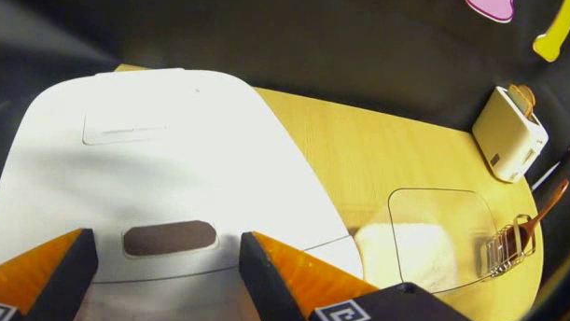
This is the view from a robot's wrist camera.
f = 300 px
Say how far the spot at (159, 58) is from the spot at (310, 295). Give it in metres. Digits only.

0.580

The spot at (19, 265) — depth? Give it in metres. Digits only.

0.085

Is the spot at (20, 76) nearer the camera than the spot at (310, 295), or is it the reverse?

spot at (310, 295)

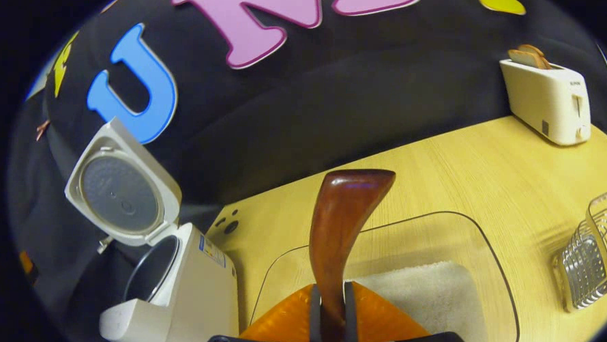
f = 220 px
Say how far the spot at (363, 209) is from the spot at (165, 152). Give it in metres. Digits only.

0.566

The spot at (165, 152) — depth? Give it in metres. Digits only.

0.490

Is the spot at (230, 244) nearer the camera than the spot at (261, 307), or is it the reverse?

spot at (261, 307)

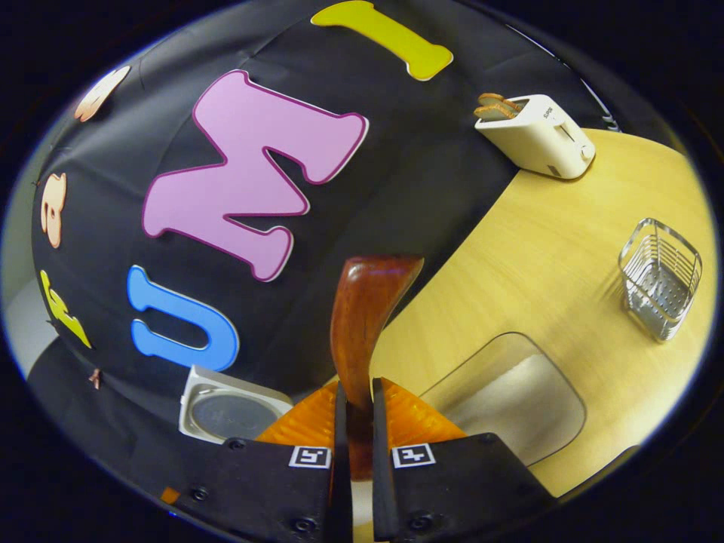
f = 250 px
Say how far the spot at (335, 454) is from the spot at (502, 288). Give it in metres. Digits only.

0.412

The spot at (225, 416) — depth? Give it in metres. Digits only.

0.330

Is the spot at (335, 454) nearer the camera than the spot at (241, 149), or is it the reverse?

spot at (335, 454)

